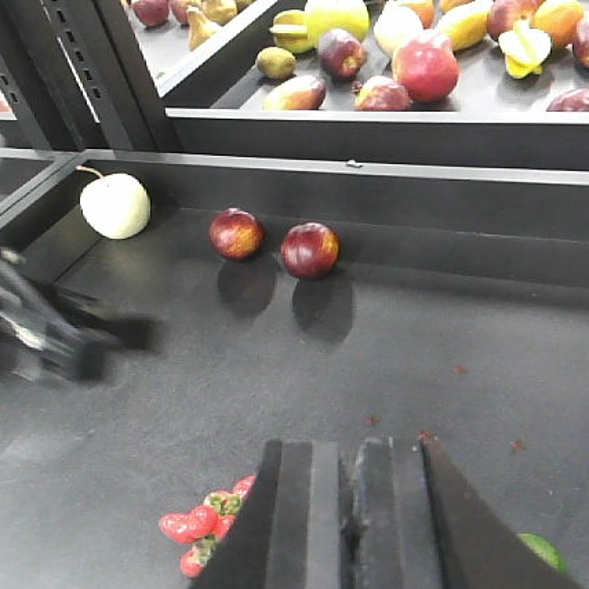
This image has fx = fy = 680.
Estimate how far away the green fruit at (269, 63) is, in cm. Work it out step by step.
Actual size ≈ 7.1 cm
Opposite edges: (255, 63), (295, 63)
Size in the image = 295 - 255 = 40 px
Depth = focal length * actual size / size in the image = 680 * 7.1 / 40 = 120.7 cm
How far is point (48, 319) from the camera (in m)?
0.348
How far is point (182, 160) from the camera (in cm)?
89.1
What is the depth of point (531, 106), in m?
0.954
